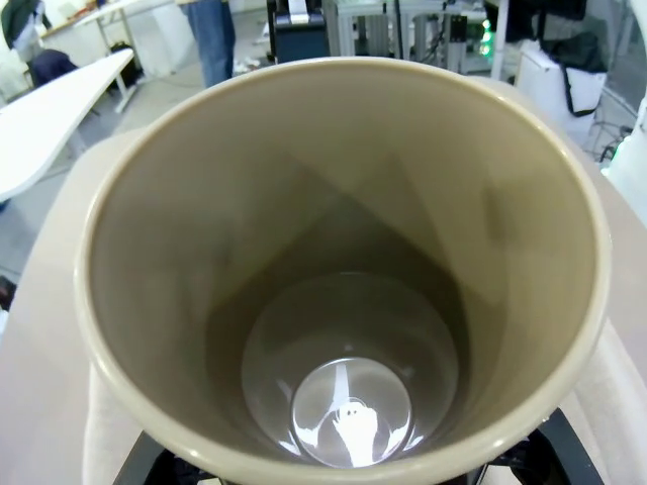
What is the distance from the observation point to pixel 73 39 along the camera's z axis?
2.657 meters

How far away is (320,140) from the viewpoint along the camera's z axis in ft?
0.381

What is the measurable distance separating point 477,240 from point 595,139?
7.829 ft

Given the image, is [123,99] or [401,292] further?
[123,99]

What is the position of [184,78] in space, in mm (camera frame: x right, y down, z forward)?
(-1234, -1509, 2881)

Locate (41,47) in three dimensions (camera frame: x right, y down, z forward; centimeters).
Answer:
(-329.9, -234.5, 291.7)

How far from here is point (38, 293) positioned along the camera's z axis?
256 millimetres

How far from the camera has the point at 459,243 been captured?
11.9 cm

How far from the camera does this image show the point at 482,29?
2.233 meters

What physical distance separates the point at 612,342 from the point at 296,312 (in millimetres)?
212

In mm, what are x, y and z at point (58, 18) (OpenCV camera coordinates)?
(-3449, -2983, 3179)

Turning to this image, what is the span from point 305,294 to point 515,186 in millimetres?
94

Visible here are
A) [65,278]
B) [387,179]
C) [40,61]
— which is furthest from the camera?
[40,61]

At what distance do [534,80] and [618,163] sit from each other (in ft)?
4.867

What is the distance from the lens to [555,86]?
149.3cm

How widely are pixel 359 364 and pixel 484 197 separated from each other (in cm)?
8.8

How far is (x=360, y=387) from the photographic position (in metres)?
0.150

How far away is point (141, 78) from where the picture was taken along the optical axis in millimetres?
3101

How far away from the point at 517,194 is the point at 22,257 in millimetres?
2424

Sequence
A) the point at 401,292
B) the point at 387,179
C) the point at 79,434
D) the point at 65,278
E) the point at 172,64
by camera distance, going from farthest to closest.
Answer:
the point at 172,64, the point at 65,278, the point at 79,434, the point at 401,292, the point at 387,179

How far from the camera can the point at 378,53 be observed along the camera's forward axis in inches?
77.03

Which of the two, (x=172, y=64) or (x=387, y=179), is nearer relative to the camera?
(x=387, y=179)

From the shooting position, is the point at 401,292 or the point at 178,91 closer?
the point at 401,292
